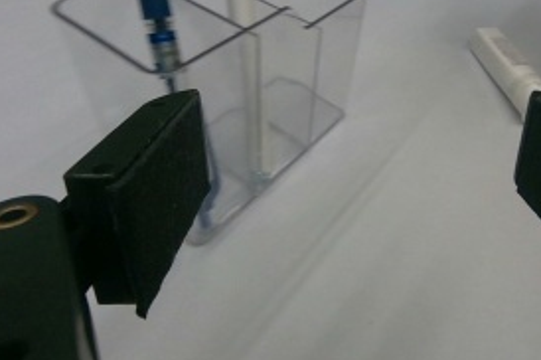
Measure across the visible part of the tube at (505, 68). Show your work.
True span ≈ 2.3 cm
Edges: (493, 79), (519, 56)
Apparent span = √((519 − 493)² + (79 − 56)²) = 35 px
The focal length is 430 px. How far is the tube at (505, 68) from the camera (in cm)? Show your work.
Depth = focal length × true span ÷ apparent span = 430 × 2.3 ÷ 35 = 28.3 cm
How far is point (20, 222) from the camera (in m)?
0.07
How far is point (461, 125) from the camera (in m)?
0.28
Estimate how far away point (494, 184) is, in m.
0.25
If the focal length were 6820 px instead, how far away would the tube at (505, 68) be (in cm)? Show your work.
Depth = focal length × true span ÷ apparent span = 6820 × 2.3 ÷ 35 = 448.2 cm
